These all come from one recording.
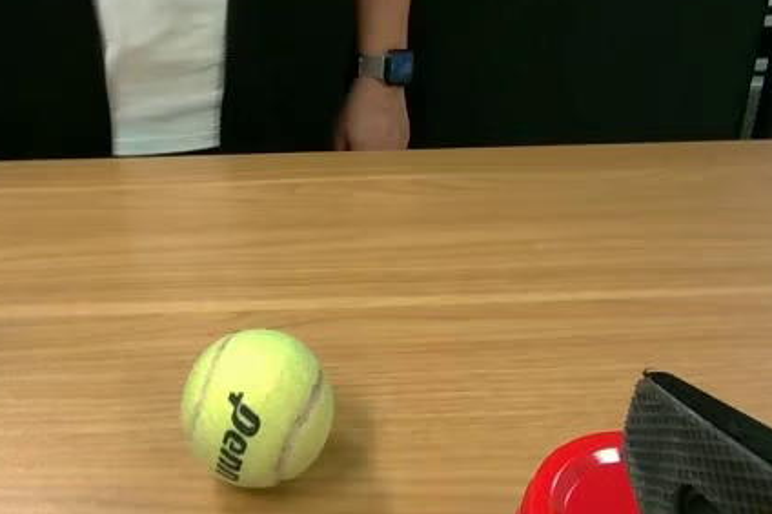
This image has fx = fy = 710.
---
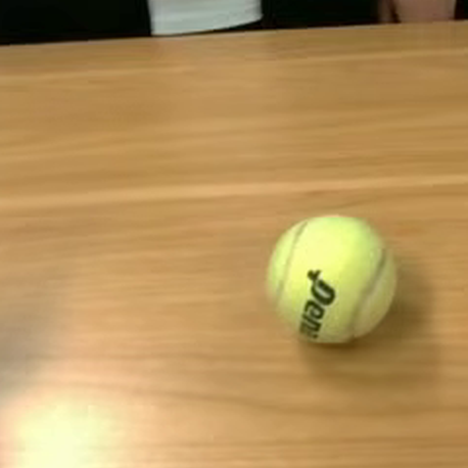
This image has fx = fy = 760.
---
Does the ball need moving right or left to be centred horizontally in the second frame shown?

left

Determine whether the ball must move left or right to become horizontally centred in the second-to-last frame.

right

